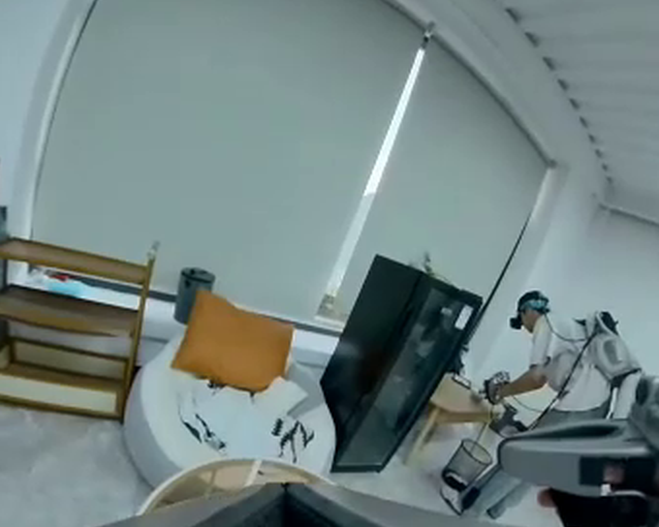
[request] I'd like the distance from the camera to the surface at column 61, row 248.
(1) 93.2 centimeters
(2) 174.1 centimeters
[reply] (1)
[request] I'd like the distance from the camera to the surface at column 318, row 235.
(1) 176.6 centimeters
(2) 387.0 centimeters
[reply] (1)
[request] I'd like the distance from the camera to the surface at column 88, row 229.
(1) 118.7 centimeters
(2) 199.4 centimeters
[reply] (1)
